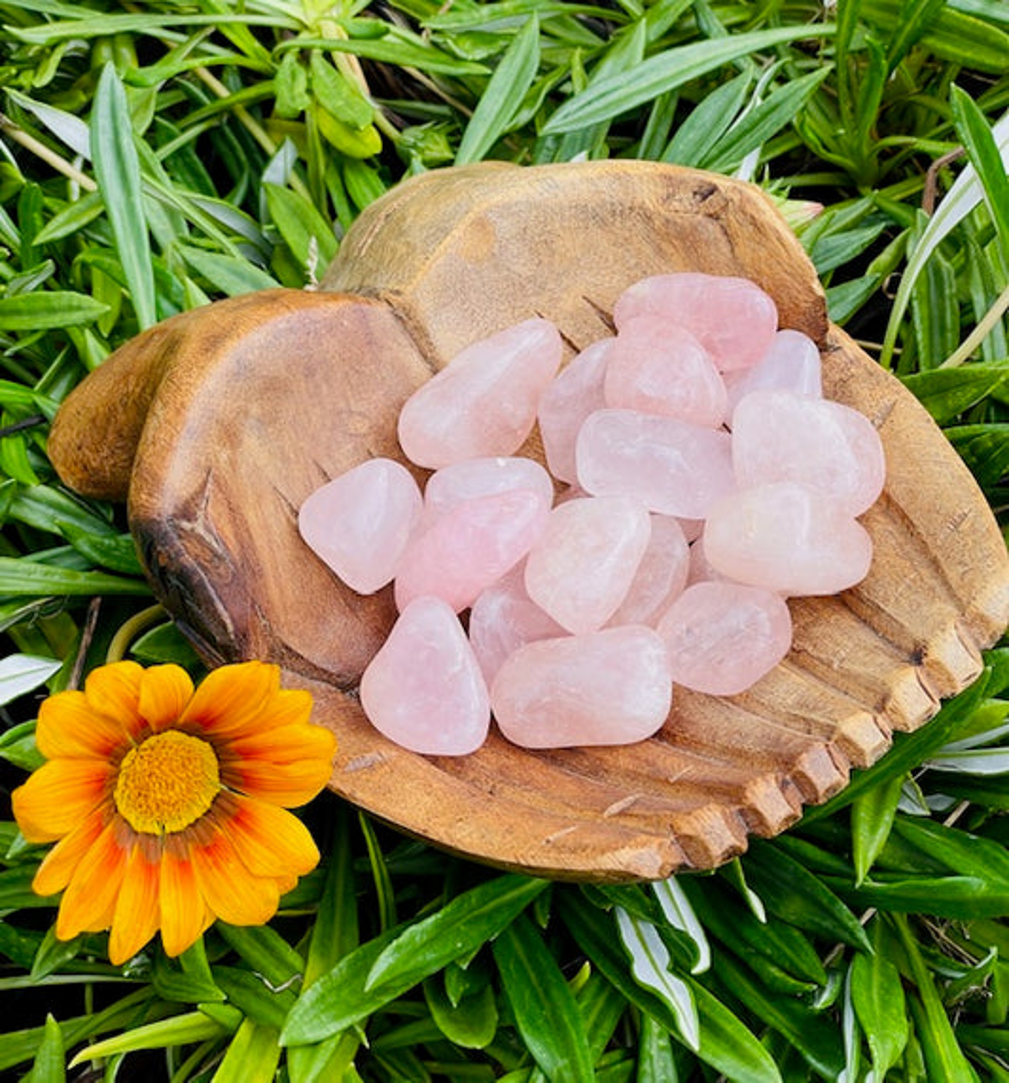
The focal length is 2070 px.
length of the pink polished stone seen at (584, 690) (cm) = 3.3
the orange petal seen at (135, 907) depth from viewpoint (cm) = 36.1
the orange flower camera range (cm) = 36.7
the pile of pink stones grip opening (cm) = 10.8
